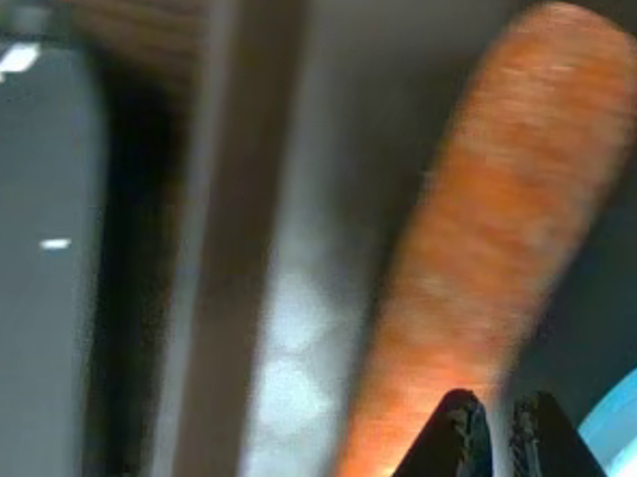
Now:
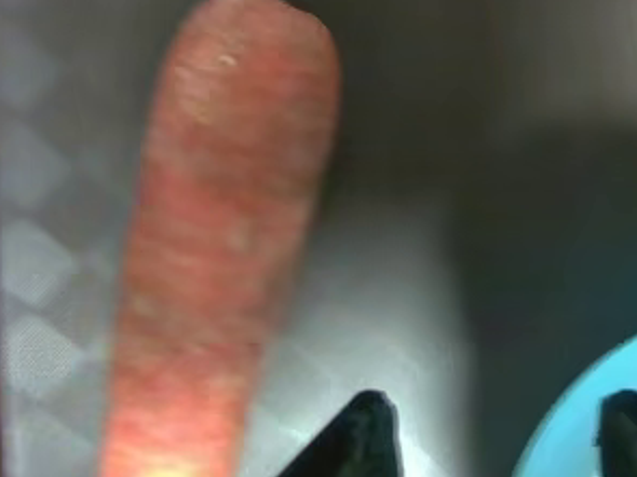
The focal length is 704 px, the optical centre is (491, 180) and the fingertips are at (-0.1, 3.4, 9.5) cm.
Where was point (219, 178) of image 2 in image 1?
[530, 177]
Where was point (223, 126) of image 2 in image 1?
[545, 129]
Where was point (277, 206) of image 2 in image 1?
[573, 212]
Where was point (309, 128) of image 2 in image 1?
[616, 143]
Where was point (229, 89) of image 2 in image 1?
[558, 95]
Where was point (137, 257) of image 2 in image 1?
[440, 239]
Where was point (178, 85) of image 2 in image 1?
[508, 85]
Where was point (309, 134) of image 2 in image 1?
[615, 149]
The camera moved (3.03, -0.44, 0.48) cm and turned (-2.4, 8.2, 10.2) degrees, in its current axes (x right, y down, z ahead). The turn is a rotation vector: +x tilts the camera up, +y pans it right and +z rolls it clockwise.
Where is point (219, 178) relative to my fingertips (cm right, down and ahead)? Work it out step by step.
Match in image 1: (530, 177)
Lens distortion: small
With the camera's turn undone = (530, 177) rotated by (2.4, -8.2, -10.2) degrees = (426, 150)
Disparity in x = 426 - 219 = 207 px
Pixels from centre = 426 - 491 = -65 px
Depth = (focal length × move right - pixels from centre × move ahead) / disparity = (704 × 3.03 - (-65) × 0.48) / 207 = (2133.12 - (-31.2)) / 207 = 2164.32 / 207 = 10.5 cm
Right of the camera = (x - centre x) × depth / focal length = (219 - 491) × 10.5 / 704 = -4.1 cm
Down from the camera = (y - centre y) × depth / focal length = (178 - 180) × 10.5 / 704 = 0.0 cm
Offset = (right, down, depth) - fingertips = (-4.1, 0.0, 10.5) - (-0.1, 3.4, 9.5) = (-4.0, -3.4, 1.0) cm
Between the fingers? no
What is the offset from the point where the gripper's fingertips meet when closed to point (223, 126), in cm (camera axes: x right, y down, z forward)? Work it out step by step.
Match in image 1: (545, 129)
Lens distortion: small
With the camera's turn undone = (545, 129) rotated by (2.4, -8.2, -10.2) degrees = (432, 100)
Disparity in x = 432 - 223 = 209 px
Pixels from centre = 432 - 491 = -59 px
Depth = (focal length × move right - pixels from centre × move ahead) / disparity = (704 × 3.03 - (-59) × 0.48) / 209 = (2133.12 - (-28.32)) / 209 = 2161.44 / 209 = 10.3 cm
Right of the camera = (x - centre x) × depth / focal length = (223 - 491) × 10.3 / 704 = -3.9 cm
Down from the camera = (y - centre y) × depth / focal length = (126 - 180) × 10.3 / 704 = -0.8 cm
Offset = (right, down, depth) - fingertips = (-3.9, -0.8, 10.3) - (-0.1, 3.4, 9.5) = (-3.8, -4.2, 0.8) cm
Between the fingers? no
